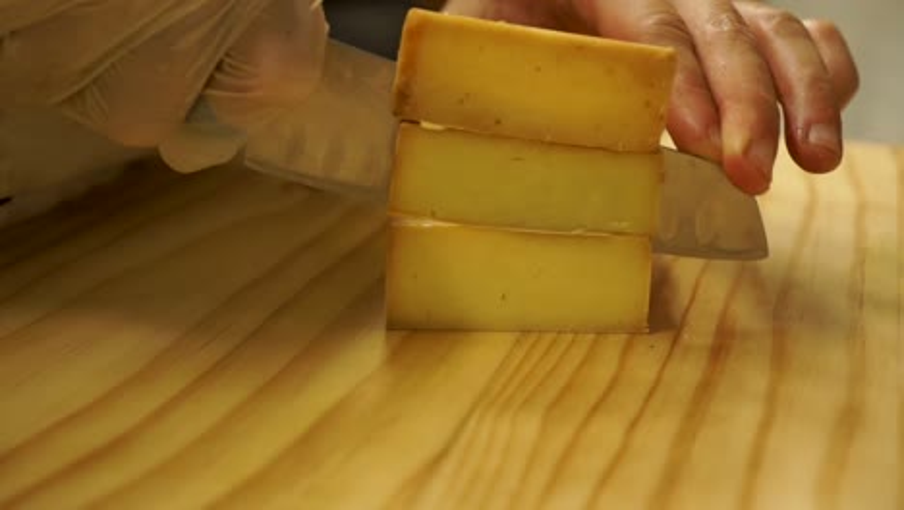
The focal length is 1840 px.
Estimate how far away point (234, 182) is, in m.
0.693
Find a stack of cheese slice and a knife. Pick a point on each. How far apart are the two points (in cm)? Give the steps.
Stack of cheese slice: at (522, 176), depth ~ 56.9 cm
Knife: at (369, 136), depth ~ 60.7 cm
Offset across the image ~ 5.1 cm
Depth offset = 60.7 - 56.9 = 3.8 cm
Total distance = sqrt(offset across the image**2 + depth offset**2) = sqrt(5.1**2 + 3.8**2) = 6.4 cm
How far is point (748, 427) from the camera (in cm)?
53.1
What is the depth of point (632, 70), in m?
0.558
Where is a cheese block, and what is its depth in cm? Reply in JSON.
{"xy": [532, 82], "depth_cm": 55.9}
